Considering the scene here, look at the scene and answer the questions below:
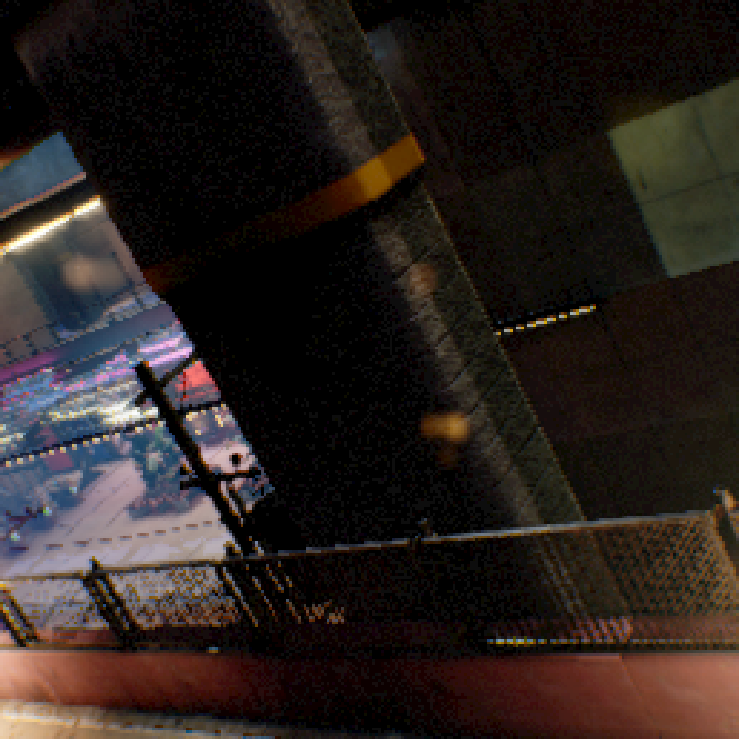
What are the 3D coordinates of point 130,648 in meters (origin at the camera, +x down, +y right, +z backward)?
(3.52, -3.06, -11.38)

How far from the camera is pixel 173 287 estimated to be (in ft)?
33.0

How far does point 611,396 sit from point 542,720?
12.0 metres

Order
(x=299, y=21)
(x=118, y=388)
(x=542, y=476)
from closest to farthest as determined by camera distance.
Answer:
(x=299, y=21) < (x=542, y=476) < (x=118, y=388)

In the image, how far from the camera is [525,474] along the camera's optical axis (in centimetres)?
992

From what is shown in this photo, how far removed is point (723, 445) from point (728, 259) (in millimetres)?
3980

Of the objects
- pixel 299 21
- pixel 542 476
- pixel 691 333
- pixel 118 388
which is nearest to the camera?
pixel 299 21

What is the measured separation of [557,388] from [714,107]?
6.58 m

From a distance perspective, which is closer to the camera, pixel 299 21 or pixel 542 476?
pixel 299 21

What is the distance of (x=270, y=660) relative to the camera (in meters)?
9.83

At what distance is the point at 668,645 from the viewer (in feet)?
23.2

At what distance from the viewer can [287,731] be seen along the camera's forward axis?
10.1 metres

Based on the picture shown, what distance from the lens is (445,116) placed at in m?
18.1

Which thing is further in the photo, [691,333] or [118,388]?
[118,388]

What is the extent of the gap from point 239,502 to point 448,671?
489cm

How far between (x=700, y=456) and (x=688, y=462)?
11.2 inches

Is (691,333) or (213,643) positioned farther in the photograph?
(691,333)

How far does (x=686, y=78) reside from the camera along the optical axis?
1577cm

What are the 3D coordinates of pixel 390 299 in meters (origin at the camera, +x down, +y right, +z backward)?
(-0.68, 0.17, -8.90)

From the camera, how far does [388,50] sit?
17.9 m

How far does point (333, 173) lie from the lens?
8.45 m

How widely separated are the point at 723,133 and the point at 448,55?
5.09 metres

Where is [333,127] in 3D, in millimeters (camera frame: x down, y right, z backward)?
(-2218, -361, -8378)
